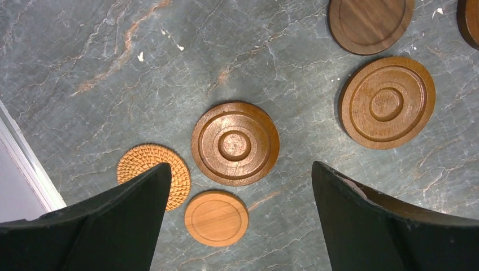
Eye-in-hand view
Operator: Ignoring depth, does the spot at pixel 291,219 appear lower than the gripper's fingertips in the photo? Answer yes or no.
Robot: yes
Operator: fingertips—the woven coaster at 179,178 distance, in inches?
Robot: approx. 7.6 inches
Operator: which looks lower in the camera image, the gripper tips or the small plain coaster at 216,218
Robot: the small plain coaster at 216,218
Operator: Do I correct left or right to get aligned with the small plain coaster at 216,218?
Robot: left
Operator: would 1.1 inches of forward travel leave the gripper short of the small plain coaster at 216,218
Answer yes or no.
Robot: yes
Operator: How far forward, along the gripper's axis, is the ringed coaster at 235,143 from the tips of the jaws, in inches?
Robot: approx. 4.2 inches
